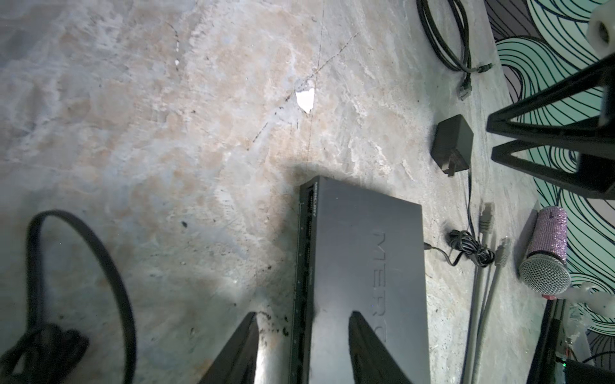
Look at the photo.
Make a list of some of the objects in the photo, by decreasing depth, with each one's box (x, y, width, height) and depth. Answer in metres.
1. pink glitter microphone: [519, 206, 52, 90]; 0.305 m
2. black power cable: [417, 0, 76, 100]; 0.294 m
3. black power cable: [424, 168, 71, 100]; 0.233 m
4. black power adapter: [430, 114, 43, 63]; 0.224 m
5. black network switch: [289, 176, 141, 208]; 0.125 m

